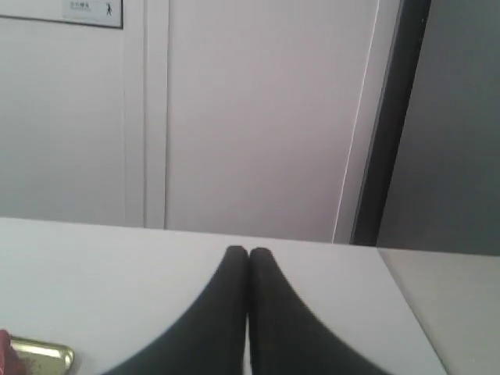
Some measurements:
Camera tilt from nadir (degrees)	67°
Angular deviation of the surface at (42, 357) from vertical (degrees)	87°
